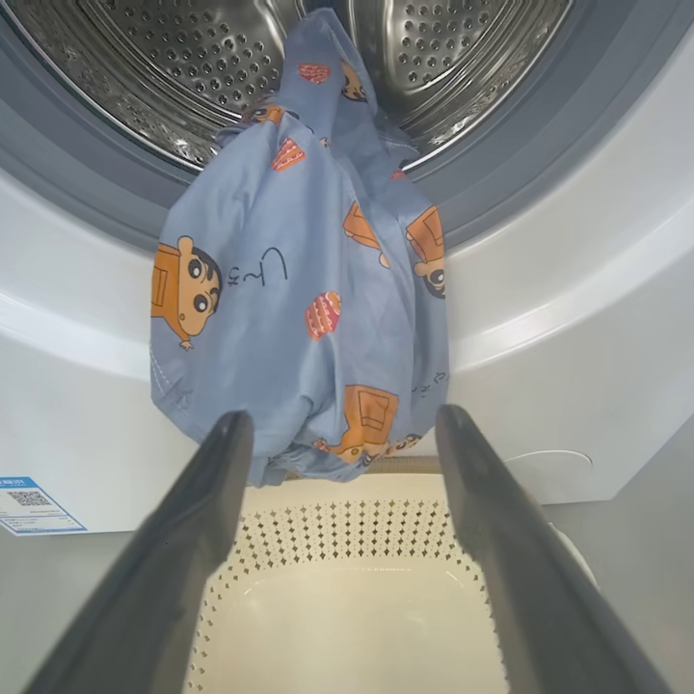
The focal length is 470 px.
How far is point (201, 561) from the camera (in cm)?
7.3
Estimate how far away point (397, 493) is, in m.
0.373
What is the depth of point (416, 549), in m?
0.425
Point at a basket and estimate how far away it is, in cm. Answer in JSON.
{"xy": [338, 539], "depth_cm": 41.1}
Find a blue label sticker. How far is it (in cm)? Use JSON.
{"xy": [15, 503], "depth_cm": 37.7}
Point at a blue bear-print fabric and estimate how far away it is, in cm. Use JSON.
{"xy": [301, 307], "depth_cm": 18.6}
